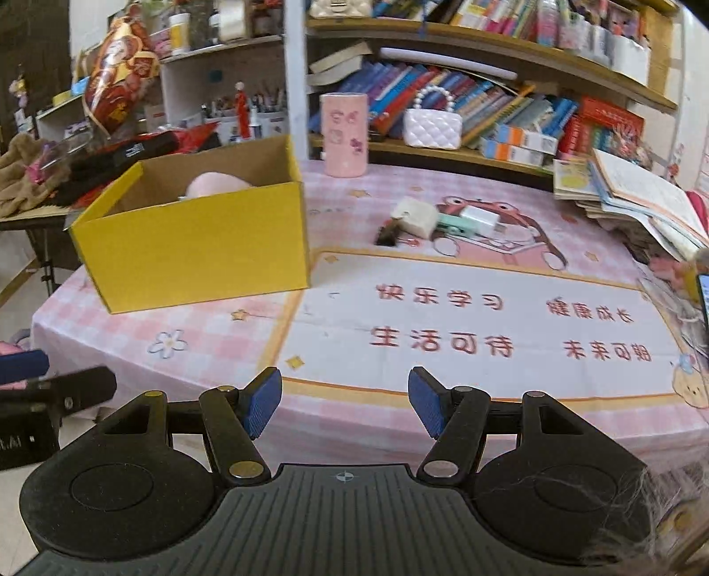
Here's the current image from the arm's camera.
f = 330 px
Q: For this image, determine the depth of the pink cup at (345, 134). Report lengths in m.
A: Somewhere near 0.552 metres.
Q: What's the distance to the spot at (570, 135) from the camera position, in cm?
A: It's 58.5 centimetres away.
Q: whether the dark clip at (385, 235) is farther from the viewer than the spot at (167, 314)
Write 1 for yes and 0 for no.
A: 1
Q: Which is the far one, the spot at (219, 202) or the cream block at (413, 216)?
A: The cream block at (413, 216) is the more distant one.
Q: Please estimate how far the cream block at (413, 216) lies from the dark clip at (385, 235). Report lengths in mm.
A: roughly 45 millimetres
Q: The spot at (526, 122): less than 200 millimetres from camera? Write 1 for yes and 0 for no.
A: 0
